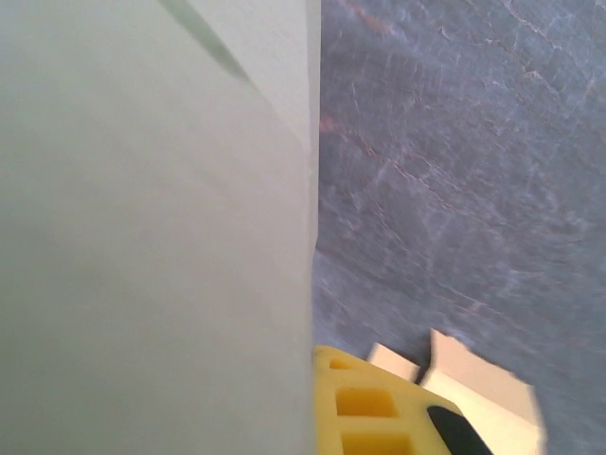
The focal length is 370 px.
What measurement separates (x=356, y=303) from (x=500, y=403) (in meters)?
0.128

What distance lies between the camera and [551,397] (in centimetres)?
31.8

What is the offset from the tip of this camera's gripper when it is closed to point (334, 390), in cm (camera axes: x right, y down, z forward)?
(0.5, -0.4, -2.5)

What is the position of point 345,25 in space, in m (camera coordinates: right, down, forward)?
(0.031, -0.164, 0.302)

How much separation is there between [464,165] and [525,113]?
0.266 ft

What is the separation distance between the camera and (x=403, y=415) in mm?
61

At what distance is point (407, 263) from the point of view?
0.300 meters

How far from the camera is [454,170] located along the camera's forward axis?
1.028ft

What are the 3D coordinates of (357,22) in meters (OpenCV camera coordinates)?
(0.042, -0.167, 0.305)

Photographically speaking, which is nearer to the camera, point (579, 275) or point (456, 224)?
point (456, 224)

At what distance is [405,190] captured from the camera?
30.3 cm

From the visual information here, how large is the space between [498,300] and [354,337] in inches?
5.16

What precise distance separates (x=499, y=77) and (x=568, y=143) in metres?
0.090

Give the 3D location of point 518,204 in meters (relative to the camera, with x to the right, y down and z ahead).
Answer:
(0.186, -0.018, 0.324)

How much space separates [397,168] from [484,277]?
119 millimetres

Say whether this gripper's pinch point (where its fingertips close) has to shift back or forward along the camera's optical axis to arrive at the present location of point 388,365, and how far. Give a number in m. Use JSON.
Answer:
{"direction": "forward", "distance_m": 0.190}

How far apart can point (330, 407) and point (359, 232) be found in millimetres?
235

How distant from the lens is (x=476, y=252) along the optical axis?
0.313 metres

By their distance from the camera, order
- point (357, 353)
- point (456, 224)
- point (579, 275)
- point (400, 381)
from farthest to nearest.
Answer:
point (579, 275) > point (456, 224) > point (357, 353) > point (400, 381)

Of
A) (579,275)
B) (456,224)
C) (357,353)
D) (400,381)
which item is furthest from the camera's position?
(579,275)

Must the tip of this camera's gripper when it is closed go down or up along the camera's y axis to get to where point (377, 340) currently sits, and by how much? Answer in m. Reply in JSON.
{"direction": "down", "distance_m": 0.056}

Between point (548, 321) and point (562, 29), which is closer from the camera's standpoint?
point (548, 321)

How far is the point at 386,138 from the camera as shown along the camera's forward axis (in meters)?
0.303

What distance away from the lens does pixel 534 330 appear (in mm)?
319

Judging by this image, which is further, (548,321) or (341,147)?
(548,321)

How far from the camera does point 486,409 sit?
0.267 m

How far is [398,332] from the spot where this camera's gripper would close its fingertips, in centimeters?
22.0
